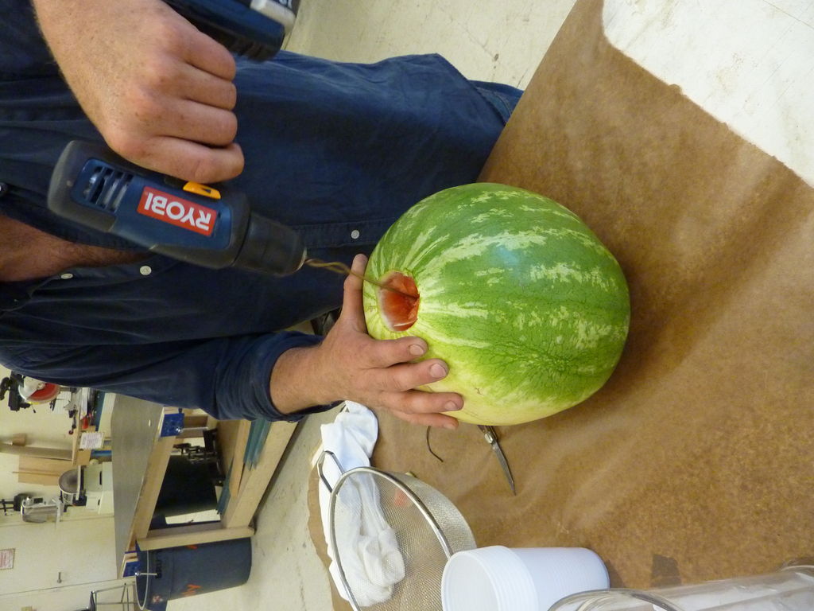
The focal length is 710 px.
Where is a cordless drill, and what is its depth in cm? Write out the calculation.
Location: (170, 213)
Opposite edges: (53, 172), (304, 260)
Span in pixels = √((304 − 53)² + (260 − 172)²) = 266 px
True span ≈ 22.2 cm
Depth = focal length × true span ÷ span in pixels = 710 × 22.2 ÷ 266 = 59.3 cm
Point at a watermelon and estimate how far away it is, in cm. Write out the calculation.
Location: (501, 301)
Opposite edges: (388, 230), (613, 369)
Span in pixels = √((613 − 388)² + (369 − 230)²) = 264 px
True span ≈ 24.6 cm
Depth = focal length × true span ÷ span in pixels = 710 × 24.6 ÷ 264 = 66.2 cm
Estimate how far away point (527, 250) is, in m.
0.648
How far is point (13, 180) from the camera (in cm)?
68.1
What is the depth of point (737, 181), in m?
0.625
